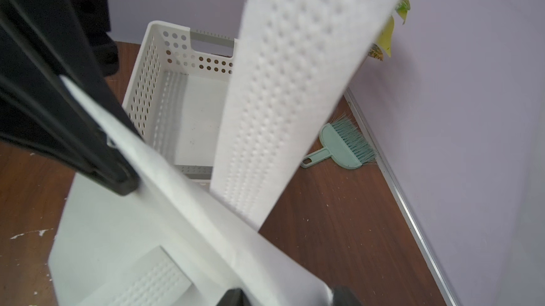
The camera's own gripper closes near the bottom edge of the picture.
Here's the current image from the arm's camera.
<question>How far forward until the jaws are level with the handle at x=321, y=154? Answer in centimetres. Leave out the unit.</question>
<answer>37.9</answer>
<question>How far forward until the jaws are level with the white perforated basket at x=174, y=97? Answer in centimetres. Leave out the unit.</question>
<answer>38.8</answer>
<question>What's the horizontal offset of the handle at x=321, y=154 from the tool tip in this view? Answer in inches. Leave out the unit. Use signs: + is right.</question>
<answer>3.6</answer>
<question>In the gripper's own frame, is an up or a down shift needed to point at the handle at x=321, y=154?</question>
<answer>down</answer>
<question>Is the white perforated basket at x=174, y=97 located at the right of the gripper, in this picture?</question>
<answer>no</answer>
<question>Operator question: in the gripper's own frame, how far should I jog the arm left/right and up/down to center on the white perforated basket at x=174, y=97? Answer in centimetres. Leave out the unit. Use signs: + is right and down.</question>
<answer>(-21.4, -3.9)</answer>
